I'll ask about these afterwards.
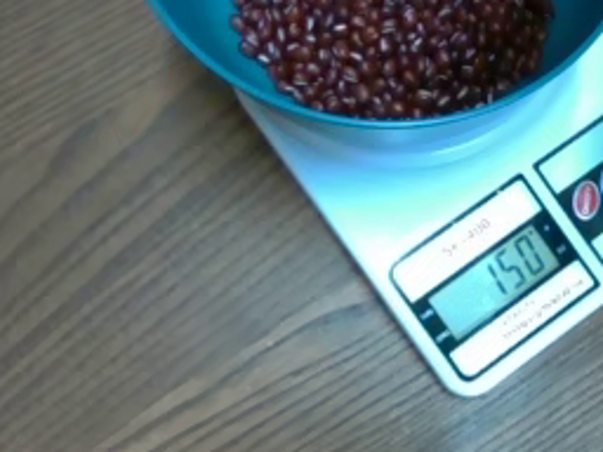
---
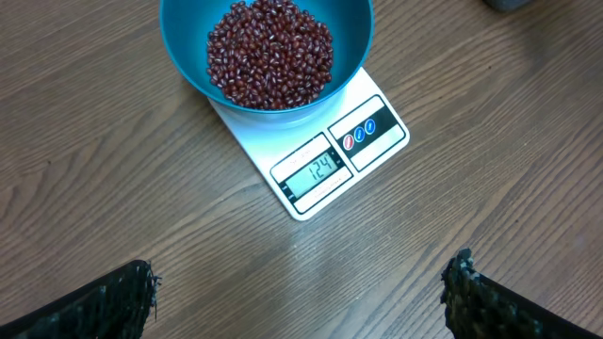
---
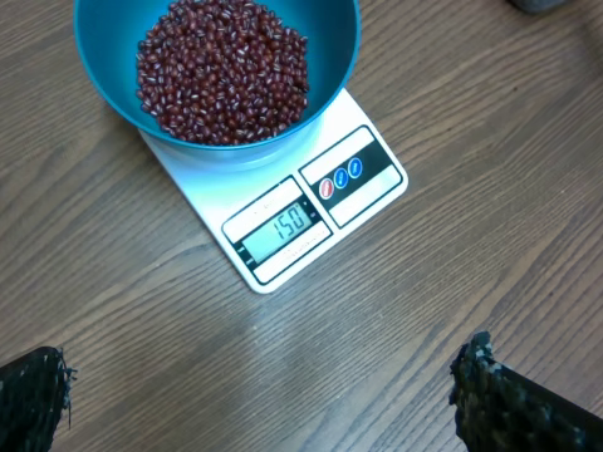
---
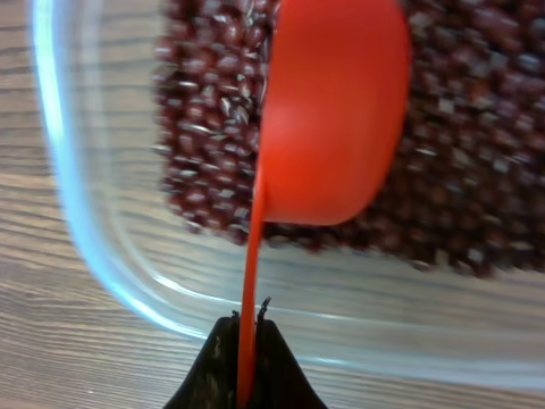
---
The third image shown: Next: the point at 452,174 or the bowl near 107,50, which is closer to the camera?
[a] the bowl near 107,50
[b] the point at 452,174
[a] the bowl near 107,50

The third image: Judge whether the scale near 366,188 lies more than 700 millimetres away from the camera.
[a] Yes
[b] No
[b] No

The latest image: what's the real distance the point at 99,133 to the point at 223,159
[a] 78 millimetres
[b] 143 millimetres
[a] 78 millimetres

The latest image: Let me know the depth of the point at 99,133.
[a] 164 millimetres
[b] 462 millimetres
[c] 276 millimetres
[a] 164 millimetres

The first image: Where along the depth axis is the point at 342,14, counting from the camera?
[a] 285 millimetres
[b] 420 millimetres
[a] 285 millimetres

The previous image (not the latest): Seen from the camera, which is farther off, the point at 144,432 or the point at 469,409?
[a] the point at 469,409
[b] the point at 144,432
[b] the point at 144,432

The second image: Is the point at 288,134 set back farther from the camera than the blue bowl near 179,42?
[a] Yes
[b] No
[a] Yes

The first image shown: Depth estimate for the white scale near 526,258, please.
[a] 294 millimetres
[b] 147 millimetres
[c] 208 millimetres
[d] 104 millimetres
[a] 294 millimetres

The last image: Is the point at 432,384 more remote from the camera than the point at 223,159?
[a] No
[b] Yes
[b] Yes

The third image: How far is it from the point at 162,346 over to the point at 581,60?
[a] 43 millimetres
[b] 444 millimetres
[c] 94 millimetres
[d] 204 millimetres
[b] 444 millimetres

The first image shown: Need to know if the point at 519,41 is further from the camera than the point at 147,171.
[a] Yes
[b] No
[b] No

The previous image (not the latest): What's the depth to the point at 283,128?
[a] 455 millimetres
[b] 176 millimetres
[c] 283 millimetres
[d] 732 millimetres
[c] 283 millimetres

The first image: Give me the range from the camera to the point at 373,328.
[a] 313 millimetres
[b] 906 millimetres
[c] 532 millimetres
[a] 313 millimetres

